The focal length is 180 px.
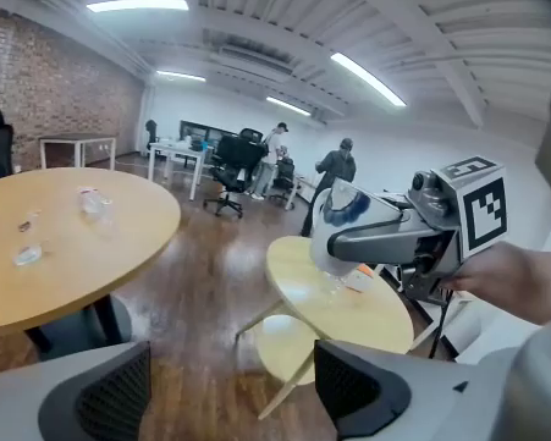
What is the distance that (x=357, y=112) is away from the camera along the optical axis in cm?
426.6

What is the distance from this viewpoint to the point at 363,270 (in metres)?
0.58

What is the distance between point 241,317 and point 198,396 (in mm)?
587

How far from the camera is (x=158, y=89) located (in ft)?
14.27

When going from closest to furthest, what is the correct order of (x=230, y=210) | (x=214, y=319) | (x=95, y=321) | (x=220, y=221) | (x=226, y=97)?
1. (x=95, y=321)
2. (x=214, y=319)
3. (x=220, y=221)
4. (x=230, y=210)
5. (x=226, y=97)

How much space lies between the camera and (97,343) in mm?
523

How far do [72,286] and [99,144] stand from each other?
4837 mm

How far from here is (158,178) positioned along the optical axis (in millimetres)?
3177

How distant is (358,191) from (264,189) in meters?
4.27

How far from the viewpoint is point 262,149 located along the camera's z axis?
2374mm

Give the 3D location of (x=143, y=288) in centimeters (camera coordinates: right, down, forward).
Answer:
(-87.3, 44.6, 97.6)

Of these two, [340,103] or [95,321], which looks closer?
[95,321]

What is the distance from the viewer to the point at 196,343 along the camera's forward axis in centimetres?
81.8

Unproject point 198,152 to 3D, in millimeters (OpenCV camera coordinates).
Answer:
(-1145, -1091, 2648)

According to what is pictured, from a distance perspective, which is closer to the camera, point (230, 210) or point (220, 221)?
point (220, 221)

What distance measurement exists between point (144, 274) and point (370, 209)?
4.726 feet

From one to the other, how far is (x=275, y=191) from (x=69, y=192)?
4827 millimetres

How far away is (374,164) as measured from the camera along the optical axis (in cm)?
365.7

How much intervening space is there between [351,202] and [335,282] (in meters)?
0.49

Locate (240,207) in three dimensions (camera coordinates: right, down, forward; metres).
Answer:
(-0.571, -0.228, 2.996)

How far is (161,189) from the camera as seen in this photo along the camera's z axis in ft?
2.32

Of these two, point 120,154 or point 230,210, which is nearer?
point 230,210

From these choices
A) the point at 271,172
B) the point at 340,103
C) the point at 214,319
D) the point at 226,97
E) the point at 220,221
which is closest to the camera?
the point at 214,319
